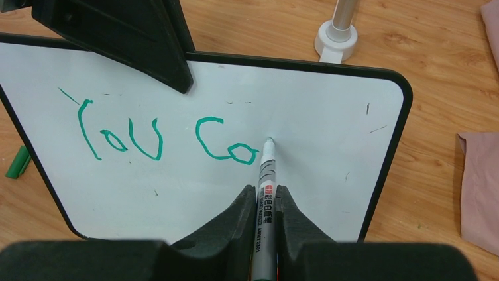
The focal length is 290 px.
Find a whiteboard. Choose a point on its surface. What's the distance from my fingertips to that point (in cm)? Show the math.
Where the fingertips would meet: at (266, 193), depth ~ 14.9 cm
Whiteboard: at (143, 150), depth ~ 22.5 cm
Forward = object depth - fingertip depth = 22.5 - 14.9 = 7.6 cm
Right of the fingertips ~ -10.1 cm
Down from the fingertips ~ -2.4 cm
Straight-line distance = sqrt(forward**2 + right**2 + down**2) = sqrt(7.6**2 + (-10.1)**2 + (-2.4)**2) = 12.9 cm
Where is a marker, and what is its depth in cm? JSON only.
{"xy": [264, 258], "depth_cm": 10.4}
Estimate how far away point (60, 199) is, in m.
0.27
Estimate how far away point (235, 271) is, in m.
0.07
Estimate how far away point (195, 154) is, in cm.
22.3
